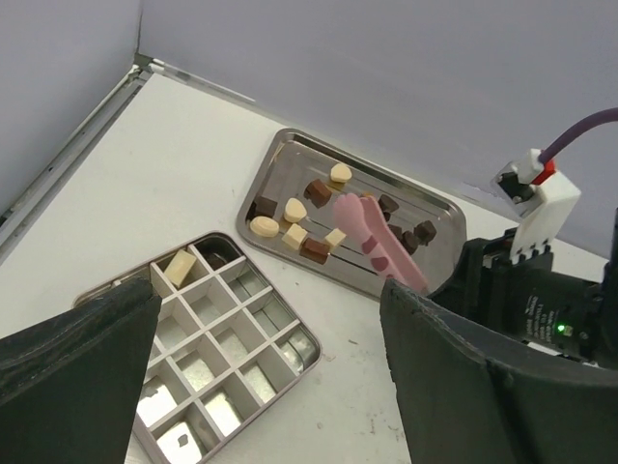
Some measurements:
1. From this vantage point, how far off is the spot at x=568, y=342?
11.7in
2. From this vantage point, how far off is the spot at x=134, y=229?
19.2in
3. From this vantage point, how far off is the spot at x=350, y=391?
18.4in
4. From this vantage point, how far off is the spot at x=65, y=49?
19.0in
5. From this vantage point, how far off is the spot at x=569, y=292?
11.8in
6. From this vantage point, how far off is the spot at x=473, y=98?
26.8in
